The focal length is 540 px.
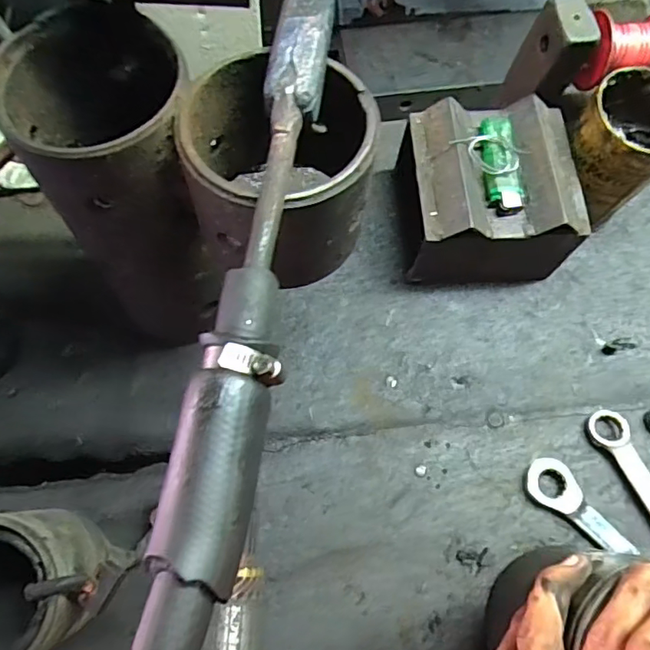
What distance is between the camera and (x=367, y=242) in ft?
1.559

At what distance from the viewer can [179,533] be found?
6.45 inches

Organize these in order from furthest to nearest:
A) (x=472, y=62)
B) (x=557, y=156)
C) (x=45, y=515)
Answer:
(x=472, y=62) → (x=557, y=156) → (x=45, y=515)

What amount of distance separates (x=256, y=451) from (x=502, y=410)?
29.4 cm

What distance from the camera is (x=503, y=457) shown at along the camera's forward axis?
41.6 cm

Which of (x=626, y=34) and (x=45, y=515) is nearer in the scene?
(x=45, y=515)

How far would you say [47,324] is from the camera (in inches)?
16.38

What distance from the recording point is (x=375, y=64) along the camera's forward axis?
759mm

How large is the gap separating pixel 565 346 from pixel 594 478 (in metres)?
0.102

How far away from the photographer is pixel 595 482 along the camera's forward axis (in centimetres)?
41.3

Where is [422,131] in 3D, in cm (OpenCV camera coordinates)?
(7.4, -14.9, 42.3)

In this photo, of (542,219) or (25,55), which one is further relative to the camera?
(542,219)

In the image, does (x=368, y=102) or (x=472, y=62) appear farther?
(x=472, y=62)

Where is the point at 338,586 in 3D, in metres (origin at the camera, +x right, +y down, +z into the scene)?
(0.009, 0.185, 0.387)

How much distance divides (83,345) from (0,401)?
7.3 cm

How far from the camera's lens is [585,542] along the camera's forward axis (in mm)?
397

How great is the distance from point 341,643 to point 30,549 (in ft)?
0.716

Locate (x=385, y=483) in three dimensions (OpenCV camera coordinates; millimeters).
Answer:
(44, 117, 406)

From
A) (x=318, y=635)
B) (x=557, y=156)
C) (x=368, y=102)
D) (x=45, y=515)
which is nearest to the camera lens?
(x=368, y=102)

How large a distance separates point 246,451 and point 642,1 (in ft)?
3.597

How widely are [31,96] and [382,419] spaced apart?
31.0cm

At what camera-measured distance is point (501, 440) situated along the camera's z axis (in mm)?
421

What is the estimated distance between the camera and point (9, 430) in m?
0.417
